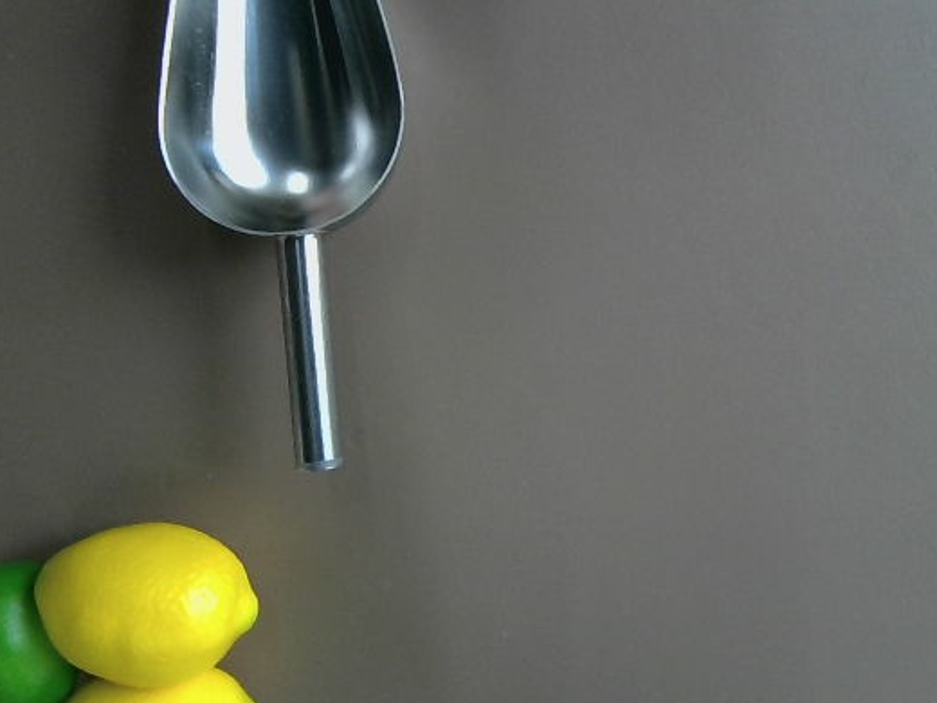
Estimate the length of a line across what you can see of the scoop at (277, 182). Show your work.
Physical size ≈ 8.1 cm
Opposite edges: (175, 182), (382, 182)
Apparent size = 382 - 175 = 207 px
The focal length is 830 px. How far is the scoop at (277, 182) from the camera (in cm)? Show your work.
Distance = focal length × physical size / apparent size = 830 × 8.1 / 207 = 32.5 cm
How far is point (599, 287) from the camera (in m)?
0.384
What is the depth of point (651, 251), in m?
0.383
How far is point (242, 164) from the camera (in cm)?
34.8
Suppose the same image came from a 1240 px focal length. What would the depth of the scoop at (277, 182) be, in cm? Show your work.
Distance = focal length × physical size / apparent size = 1240 × 8.1 / 207 = 48.5 cm
